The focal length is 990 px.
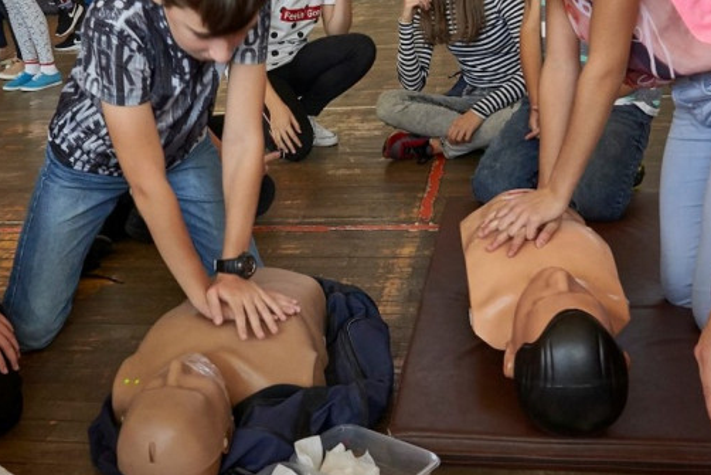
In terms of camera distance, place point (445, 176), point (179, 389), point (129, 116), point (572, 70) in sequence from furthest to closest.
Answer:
1. point (445, 176)
2. point (572, 70)
3. point (129, 116)
4. point (179, 389)

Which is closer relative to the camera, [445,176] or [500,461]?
[500,461]

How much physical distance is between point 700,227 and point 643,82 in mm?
350

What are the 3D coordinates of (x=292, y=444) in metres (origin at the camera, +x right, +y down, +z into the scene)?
(-0.11, 0.35, 1.69)

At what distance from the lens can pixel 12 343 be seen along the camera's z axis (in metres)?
1.97

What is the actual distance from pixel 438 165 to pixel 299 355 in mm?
1778

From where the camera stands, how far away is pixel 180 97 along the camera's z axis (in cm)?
213

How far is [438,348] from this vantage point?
197 cm

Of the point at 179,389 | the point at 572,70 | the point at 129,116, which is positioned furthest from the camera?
the point at 572,70

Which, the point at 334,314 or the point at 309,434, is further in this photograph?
the point at 334,314

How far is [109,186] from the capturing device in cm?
234

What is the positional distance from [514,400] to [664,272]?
615mm

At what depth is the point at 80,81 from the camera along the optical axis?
7.03 feet

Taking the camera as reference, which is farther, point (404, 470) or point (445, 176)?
point (445, 176)

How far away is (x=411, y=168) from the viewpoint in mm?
3493

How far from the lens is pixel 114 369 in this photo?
85.9 inches

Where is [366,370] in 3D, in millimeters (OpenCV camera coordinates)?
(19, 257, 1950)

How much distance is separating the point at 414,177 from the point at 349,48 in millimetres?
647

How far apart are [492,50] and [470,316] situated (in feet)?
5.58

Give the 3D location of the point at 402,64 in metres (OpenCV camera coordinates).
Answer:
(0.17, -0.64, 3.62)

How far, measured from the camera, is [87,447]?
1.87m

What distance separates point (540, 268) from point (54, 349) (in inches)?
44.1

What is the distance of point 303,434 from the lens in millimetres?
1733
